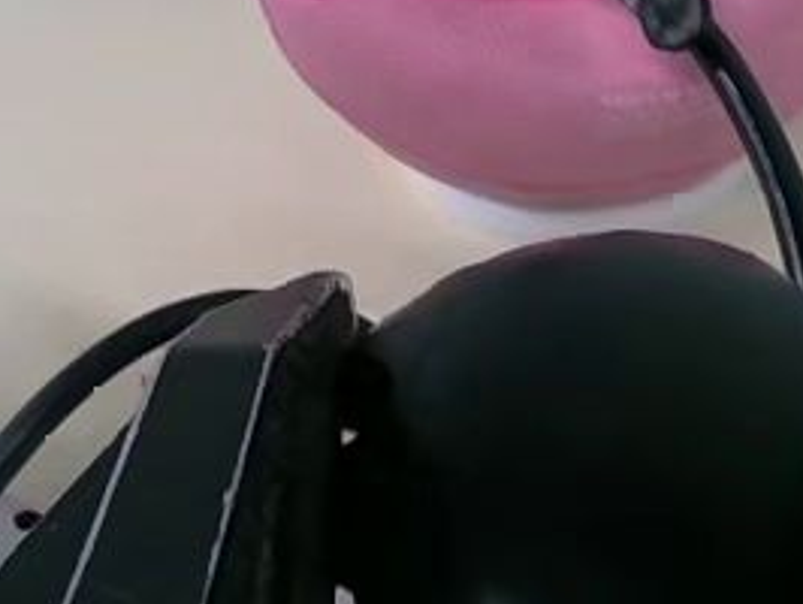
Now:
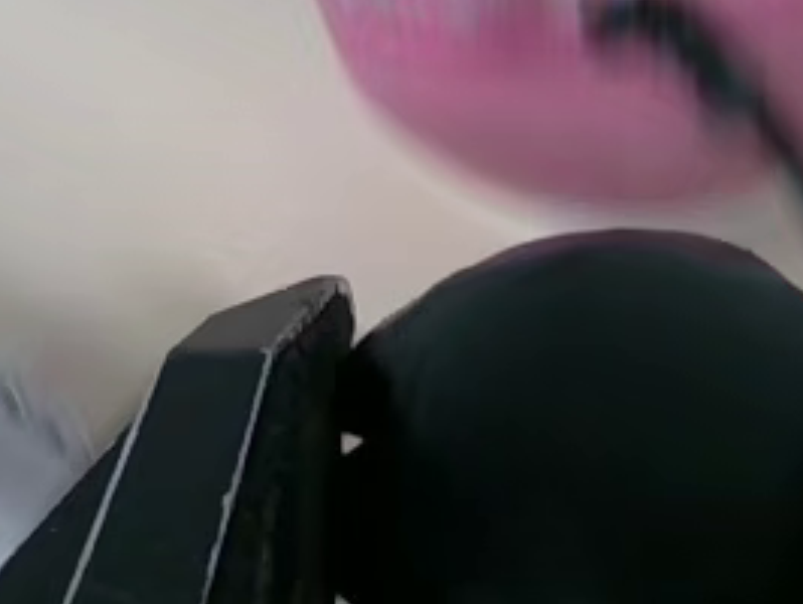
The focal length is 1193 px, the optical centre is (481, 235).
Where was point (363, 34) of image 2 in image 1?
[324, 0]
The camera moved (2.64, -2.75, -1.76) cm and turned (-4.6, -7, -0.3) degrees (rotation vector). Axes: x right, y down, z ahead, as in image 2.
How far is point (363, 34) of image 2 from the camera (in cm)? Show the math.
In image 1: (324, 0)
Lens distortion: small
Corrected for the turn = (324, 0) rotated by (4.6, 7, 0.3) degrees = (471, -99)
Shift in y = -99 - 34 = -133 px
Pixels from centre = -99 - 235 = -334 px
Depth = (focal length · move down - pixels from centre · move ahead) / shift = (1193 · (-2.75) - (-334) · (-1.76)) / (-133) = (-3280.75 - 587.84) / (-133) = -3868.59 / (-133) = 29.1 cm
